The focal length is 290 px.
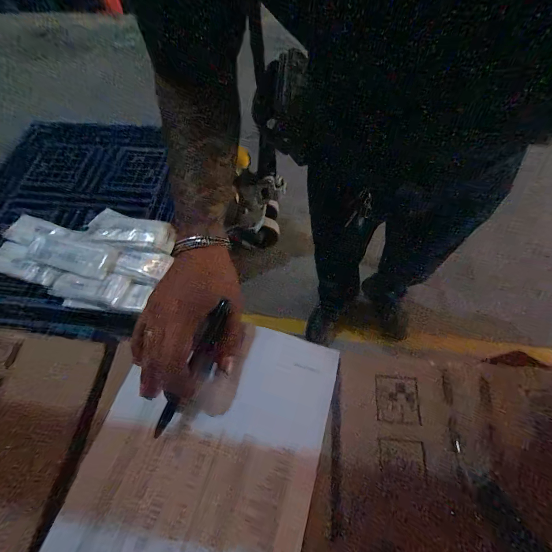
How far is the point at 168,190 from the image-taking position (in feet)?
4.38

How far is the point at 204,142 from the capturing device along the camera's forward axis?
132.1cm

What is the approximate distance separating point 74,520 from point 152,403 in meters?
0.10

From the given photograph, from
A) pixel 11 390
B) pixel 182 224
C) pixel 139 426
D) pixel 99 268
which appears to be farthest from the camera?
pixel 182 224

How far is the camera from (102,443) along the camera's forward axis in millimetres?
276

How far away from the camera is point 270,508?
24.7 cm

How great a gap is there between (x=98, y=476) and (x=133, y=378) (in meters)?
0.09

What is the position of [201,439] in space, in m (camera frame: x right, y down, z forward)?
(-0.071, 0.156, 0.275)

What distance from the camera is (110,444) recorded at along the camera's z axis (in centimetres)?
27.5

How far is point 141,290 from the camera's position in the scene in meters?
1.10

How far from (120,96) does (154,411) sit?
1.77m

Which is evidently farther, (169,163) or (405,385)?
(169,163)

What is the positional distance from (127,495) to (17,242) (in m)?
1.37

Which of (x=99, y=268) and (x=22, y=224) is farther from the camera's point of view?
(x=22, y=224)

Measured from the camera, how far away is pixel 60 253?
1.12m

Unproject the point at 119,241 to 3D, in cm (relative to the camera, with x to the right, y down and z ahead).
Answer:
(-61.2, -13.7, 112.9)

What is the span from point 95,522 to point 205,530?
96 mm

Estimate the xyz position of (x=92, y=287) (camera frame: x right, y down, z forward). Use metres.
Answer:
(-0.677, 0.043, 1.065)

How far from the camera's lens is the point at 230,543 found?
239mm

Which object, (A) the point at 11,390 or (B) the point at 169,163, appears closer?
(A) the point at 11,390

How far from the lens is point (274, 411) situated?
11.16 inches

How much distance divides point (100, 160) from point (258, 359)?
1689 millimetres

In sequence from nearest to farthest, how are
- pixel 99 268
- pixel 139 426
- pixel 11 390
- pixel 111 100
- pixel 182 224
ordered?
pixel 139 426
pixel 11 390
pixel 99 268
pixel 182 224
pixel 111 100
